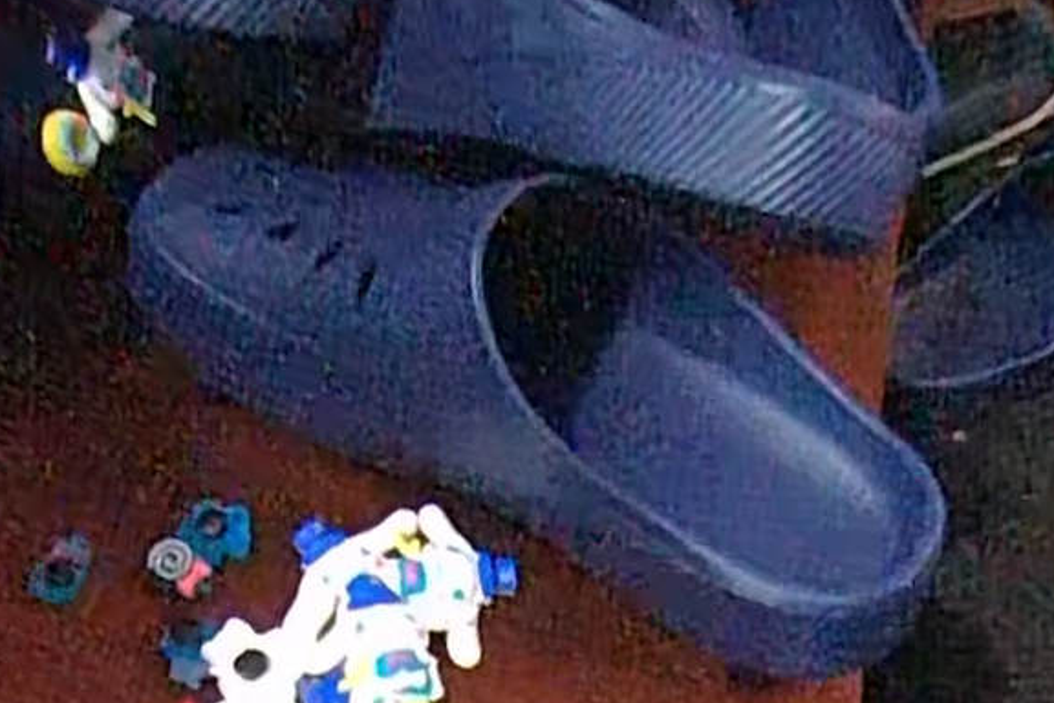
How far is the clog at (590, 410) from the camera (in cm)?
46.2
